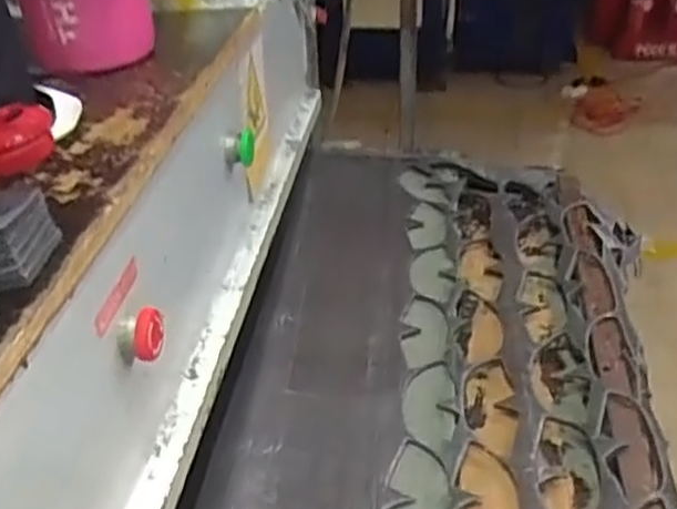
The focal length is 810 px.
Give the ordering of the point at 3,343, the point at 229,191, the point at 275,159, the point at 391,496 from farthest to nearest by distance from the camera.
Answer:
the point at 275,159, the point at 229,191, the point at 391,496, the point at 3,343

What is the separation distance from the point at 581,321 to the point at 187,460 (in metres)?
0.479

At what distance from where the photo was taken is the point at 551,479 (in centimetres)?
73.1

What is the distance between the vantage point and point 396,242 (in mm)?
1110

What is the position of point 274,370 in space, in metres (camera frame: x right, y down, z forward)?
(-0.069, 0.126, 0.868)

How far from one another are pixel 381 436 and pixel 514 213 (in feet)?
1.573

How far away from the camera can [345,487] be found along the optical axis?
0.741 metres

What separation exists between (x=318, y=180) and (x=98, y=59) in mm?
431

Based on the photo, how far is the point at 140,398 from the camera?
0.664 metres

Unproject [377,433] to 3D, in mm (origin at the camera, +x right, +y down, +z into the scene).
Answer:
(39, 180, 803)

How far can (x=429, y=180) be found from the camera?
1.273m

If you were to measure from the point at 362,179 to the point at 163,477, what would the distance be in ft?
2.271

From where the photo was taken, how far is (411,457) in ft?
2.523

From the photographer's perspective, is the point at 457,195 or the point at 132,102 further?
the point at 457,195

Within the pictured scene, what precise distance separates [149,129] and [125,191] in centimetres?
11.3

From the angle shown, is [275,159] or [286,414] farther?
[275,159]

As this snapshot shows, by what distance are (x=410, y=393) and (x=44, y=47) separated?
50.7cm

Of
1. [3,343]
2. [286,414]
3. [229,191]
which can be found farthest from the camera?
[229,191]

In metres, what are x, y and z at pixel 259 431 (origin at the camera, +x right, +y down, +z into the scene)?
(-0.079, 0.177, 0.798)

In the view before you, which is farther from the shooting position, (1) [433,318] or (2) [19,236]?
(1) [433,318]

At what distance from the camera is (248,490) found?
739 millimetres

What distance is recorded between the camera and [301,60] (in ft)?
4.502

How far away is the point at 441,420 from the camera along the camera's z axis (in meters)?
0.803
